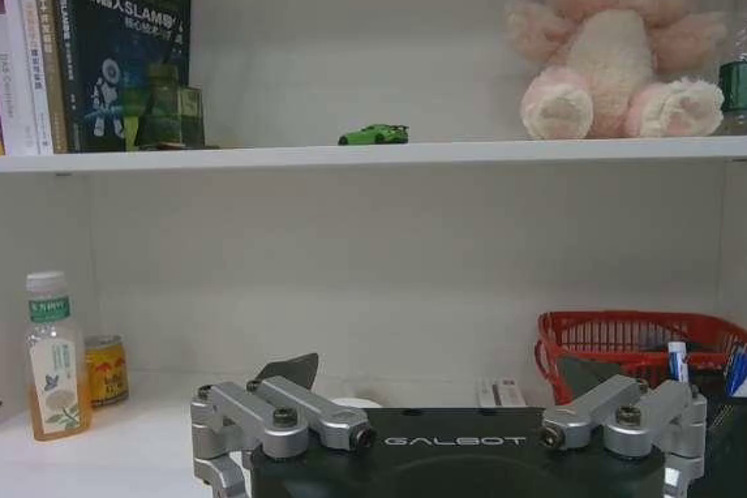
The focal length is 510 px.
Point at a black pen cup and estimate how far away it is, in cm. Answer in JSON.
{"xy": [729, 426], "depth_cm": 47.1}
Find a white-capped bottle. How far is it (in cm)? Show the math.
Location: (52, 356)
Opposite edges: (43, 271), (64, 436)
Span in pixels = √((64 − 43)² + (436 − 271)²) = 166 px
Actual span ≈ 20.7 cm
Depth = focal length × actual span ÷ span in pixels = 510 × 20.7 ÷ 166 = 63.6 cm
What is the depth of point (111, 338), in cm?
73.6
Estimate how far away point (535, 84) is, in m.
0.550
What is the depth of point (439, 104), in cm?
73.1
